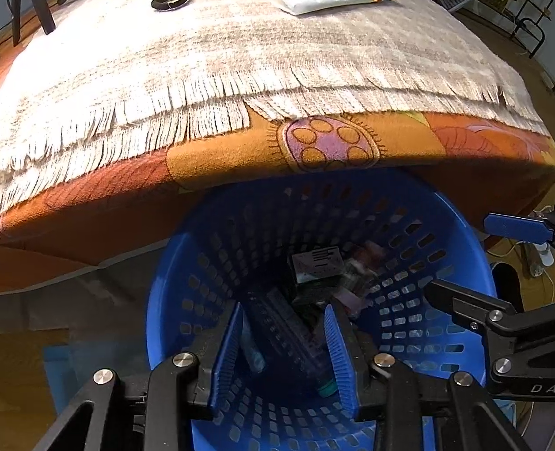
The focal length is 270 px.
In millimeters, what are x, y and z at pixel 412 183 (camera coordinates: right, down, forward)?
(106, -34, 195)

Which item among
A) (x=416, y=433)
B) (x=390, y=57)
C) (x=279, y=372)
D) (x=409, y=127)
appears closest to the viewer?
(x=416, y=433)

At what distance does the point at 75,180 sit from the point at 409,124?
19.7 centimetres

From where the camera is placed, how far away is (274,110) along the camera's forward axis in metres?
0.139

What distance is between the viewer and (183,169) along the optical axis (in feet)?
0.394

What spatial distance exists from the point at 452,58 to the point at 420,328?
0.290m

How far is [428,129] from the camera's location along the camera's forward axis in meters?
0.152

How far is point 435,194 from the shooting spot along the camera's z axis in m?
0.189

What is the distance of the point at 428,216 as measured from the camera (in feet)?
0.673

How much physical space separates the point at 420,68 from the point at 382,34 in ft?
0.161

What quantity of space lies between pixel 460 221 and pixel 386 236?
0.089 metres

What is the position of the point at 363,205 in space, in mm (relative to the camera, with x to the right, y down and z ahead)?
(79, -19, 242)

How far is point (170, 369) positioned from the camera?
7.0cm

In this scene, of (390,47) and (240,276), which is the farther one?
(240,276)

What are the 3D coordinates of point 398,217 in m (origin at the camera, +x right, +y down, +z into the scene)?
(0.111, -0.008, 0.232)

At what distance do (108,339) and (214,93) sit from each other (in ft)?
1.359

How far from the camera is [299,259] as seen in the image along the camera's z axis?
1.016ft

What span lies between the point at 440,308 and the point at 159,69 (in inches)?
8.78

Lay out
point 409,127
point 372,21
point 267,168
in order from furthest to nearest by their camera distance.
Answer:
1. point 372,21
2. point 409,127
3. point 267,168

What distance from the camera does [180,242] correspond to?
0.527 feet

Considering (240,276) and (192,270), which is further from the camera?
(240,276)

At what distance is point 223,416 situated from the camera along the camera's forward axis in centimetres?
16.5
